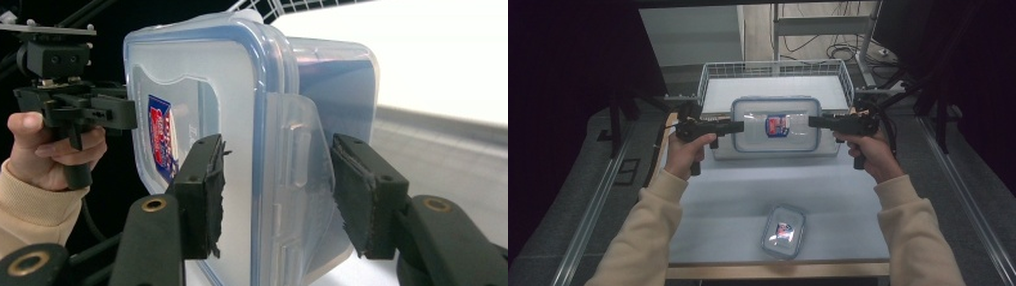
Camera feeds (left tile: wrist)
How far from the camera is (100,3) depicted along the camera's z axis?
36.93 inches

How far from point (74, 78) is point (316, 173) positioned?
281 mm

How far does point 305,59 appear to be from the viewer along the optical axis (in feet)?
0.292

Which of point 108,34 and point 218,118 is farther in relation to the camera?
point 108,34

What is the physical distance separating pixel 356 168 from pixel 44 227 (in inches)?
14.11

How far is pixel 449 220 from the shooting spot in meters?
0.060

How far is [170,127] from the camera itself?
186 millimetres

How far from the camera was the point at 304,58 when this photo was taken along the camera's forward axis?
0.089 m

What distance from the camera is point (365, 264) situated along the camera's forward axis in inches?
12.16

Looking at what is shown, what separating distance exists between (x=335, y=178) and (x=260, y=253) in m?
0.034

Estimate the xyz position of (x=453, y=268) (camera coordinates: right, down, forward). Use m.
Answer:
(0.034, 0.022, 0.048)

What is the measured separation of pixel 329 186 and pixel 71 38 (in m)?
0.288

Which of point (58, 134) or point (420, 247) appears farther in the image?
point (58, 134)

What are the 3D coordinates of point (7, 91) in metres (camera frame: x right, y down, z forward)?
(-0.788, -0.164, 0.885)

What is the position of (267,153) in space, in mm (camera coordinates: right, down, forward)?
(4, 3, 83)

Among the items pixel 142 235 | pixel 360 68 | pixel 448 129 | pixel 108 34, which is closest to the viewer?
pixel 142 235

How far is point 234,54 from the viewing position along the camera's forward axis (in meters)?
0.092

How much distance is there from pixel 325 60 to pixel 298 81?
16 millimetres

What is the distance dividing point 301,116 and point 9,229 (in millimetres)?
357

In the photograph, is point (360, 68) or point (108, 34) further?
point (108, 34)

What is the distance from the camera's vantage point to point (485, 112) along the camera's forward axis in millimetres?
337

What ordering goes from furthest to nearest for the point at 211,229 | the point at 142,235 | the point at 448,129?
1. the point at 448,129
2. the point at 211,229
3. the point at 142,235

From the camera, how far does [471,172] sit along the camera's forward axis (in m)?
0.308
